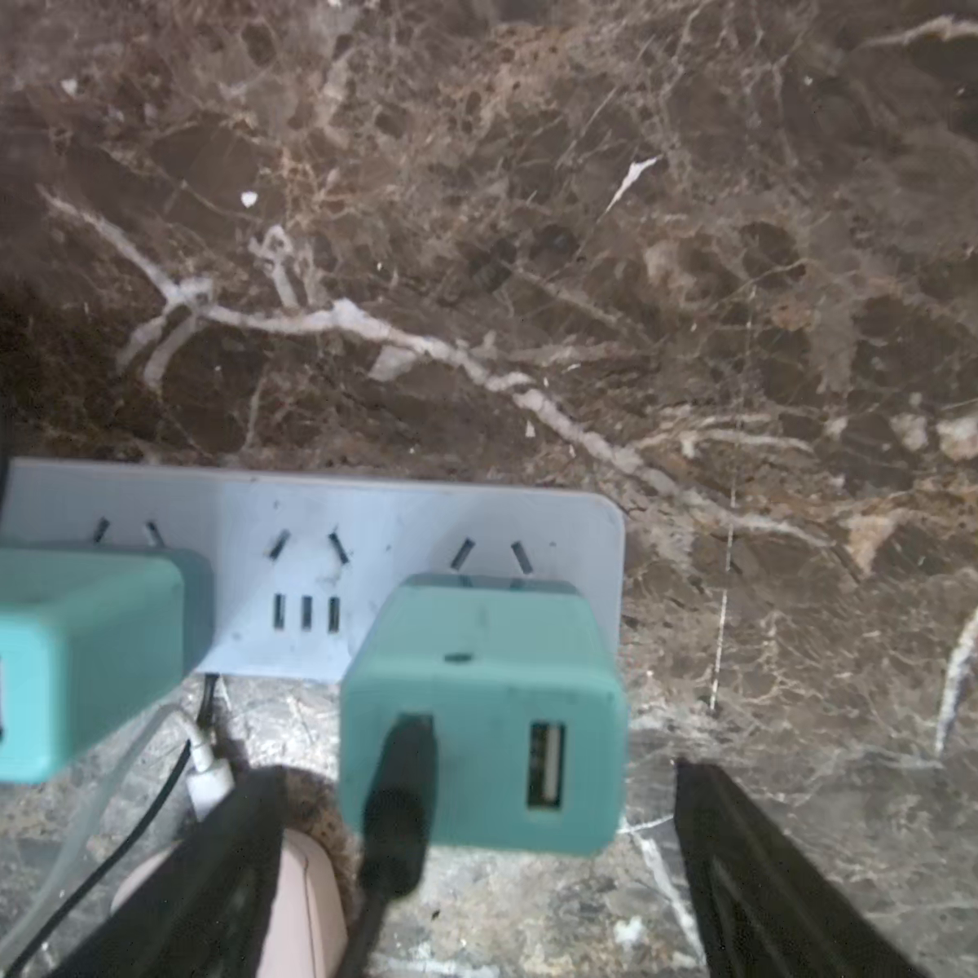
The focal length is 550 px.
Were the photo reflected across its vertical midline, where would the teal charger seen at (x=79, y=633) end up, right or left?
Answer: right
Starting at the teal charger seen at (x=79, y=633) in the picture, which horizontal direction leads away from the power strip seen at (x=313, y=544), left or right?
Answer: left
